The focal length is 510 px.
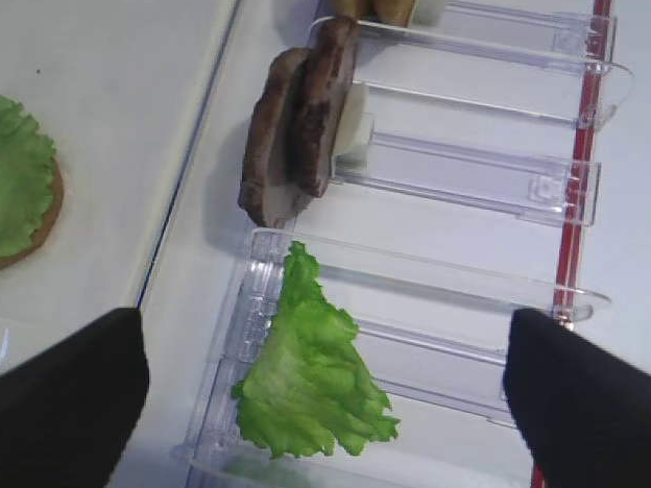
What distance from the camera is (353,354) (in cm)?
19.0

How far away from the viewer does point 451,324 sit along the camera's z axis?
0.933 feet

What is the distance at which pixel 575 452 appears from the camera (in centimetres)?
9.4

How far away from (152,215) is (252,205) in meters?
0.103

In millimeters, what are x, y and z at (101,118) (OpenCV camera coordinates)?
(-141, -80, 324)

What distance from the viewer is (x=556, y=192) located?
0.297 metres

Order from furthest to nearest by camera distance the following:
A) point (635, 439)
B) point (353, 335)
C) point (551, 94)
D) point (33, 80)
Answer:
point (33, 80), point (551, 94), point (353, 335), point (635, 439)

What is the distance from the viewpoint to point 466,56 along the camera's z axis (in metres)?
0.320

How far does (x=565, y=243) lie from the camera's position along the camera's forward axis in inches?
11.43

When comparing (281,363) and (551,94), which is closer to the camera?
(281,363)

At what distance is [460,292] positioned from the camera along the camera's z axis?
28.8cm

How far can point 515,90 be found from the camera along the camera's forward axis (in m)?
0.313

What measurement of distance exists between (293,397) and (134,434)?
108 millimetres

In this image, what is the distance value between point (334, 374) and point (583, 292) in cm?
16.1

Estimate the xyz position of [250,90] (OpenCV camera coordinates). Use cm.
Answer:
(-4.8, -9.9, 32.5)

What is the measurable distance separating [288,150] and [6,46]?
0.780 ft

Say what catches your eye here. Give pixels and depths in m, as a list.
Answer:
- cabbage leaf (312, 382): 0.215 m
- red strip (575, 203): 0.295 m
- meat patties (297, 136): 0.225 m

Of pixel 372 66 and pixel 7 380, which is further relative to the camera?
pixel 372 66
